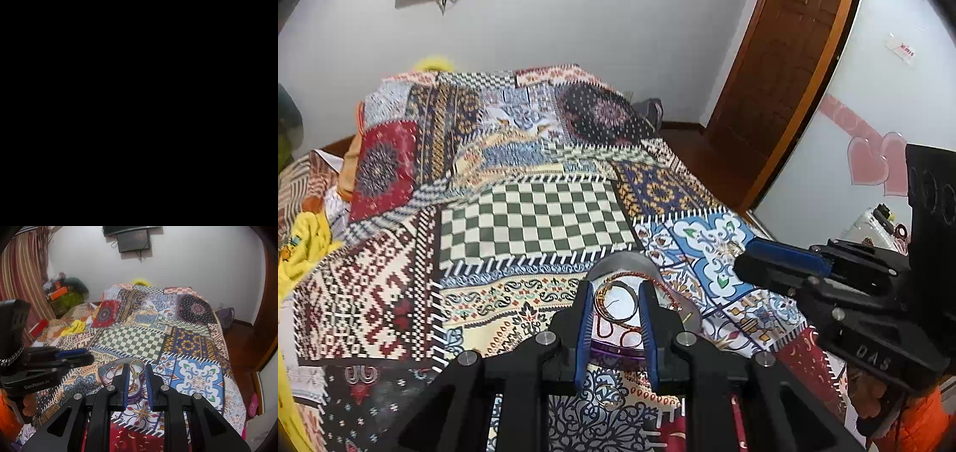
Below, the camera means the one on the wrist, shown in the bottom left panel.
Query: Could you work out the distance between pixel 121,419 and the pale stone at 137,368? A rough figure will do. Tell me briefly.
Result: approx 0.11 m
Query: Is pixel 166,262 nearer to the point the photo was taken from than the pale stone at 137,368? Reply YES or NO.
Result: NO.
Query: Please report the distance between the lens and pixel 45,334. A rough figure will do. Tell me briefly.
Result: Maybe 0.74 m.
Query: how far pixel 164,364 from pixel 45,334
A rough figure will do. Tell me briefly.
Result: Somewhere around 1.04 m.
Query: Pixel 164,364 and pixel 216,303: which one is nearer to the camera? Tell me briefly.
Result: That would be pixel 164,364.
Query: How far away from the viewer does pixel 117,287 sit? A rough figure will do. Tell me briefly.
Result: Roughly 0.70 m from the viewpoint.
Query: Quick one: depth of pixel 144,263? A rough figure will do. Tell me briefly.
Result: Somewhere near 1.11 m.
